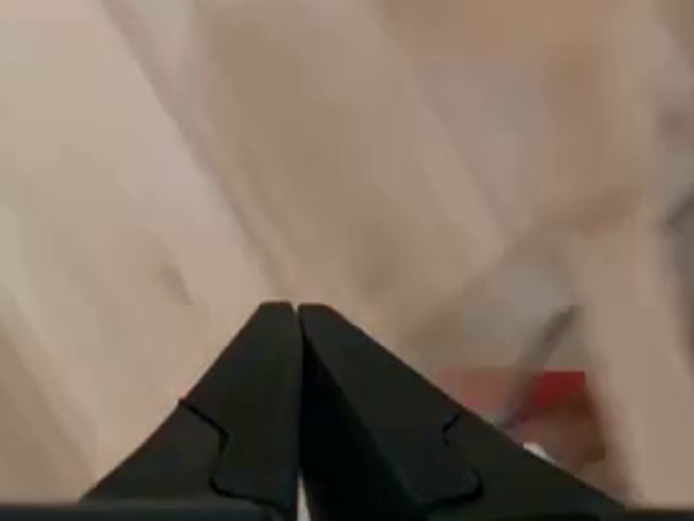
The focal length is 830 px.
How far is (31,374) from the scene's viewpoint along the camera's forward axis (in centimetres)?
23.4

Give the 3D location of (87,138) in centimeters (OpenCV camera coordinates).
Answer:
(-7.7, -3.6, 23.7)

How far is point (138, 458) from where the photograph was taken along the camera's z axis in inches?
2.58

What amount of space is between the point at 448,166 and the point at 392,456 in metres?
0.201

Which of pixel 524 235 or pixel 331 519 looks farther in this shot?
pixel 524 235

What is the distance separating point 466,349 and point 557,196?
0.056m

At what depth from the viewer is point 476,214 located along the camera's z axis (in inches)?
10.37

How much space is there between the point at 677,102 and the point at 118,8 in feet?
0.585

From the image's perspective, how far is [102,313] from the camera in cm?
23.9

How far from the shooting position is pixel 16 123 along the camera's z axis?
9.14 inches

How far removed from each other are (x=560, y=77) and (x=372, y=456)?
222mm

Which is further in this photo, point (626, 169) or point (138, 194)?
point (626, 169)

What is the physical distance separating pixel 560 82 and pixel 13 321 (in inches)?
7.20

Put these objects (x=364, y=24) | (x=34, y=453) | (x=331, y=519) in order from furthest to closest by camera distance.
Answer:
(x=364, y=24) > (x=34, y=453) > (x=331, y=519)

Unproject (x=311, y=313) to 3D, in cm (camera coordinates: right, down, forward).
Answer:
(-0.5, 0.6, 10.1)

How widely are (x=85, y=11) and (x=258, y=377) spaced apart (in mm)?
190

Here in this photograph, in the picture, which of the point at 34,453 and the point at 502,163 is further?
the point at 502,163

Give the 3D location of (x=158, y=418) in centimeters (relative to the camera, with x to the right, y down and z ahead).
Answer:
(-5.6, 4.6, 24.3)

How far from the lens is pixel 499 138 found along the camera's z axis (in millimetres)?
265

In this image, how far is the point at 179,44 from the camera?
24.3cm

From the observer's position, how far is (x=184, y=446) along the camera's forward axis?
6.7 centimetres

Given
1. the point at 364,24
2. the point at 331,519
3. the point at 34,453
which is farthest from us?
the point at 364,24

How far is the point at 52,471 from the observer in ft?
0.774
